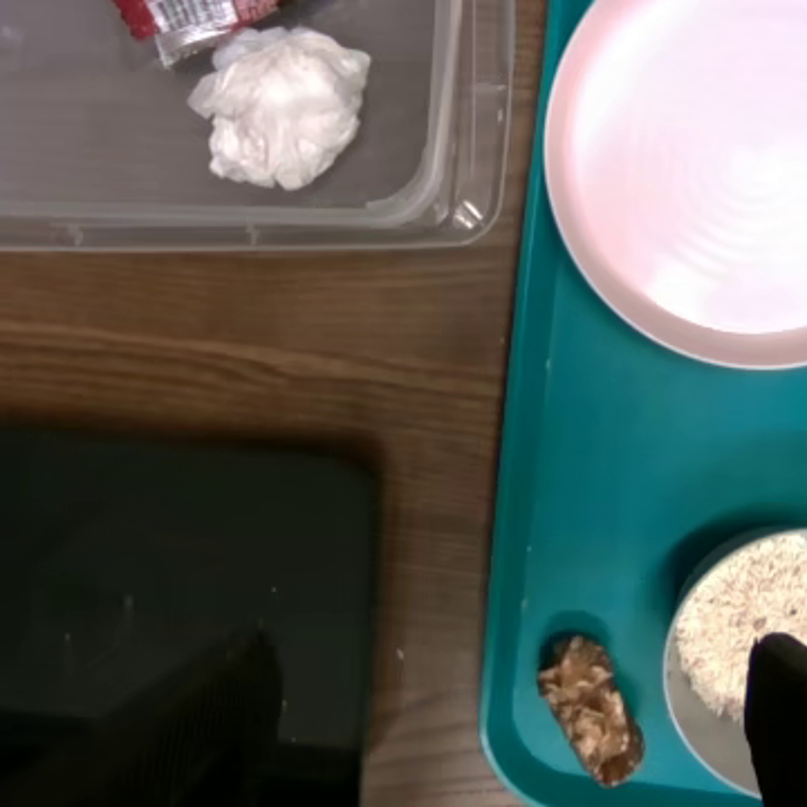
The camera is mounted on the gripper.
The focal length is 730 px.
> Align with the white tissue at (281, 90): left or right?
My answer: left.
> Ignoring left-right and up-down, how far ahead of the fingers along the approach axis is the white tissue at (281, 90)? No need to be exact.
Close to 10 in.
> How much lateral travel brings the tool tip in line with the white plate at (774, 126)? No need to be exact.
4 in to the right or so.
> Up or down, in the image from the gripper's camera, to point the fingers at the white tissue at (281, 90)?
Nudge it up.
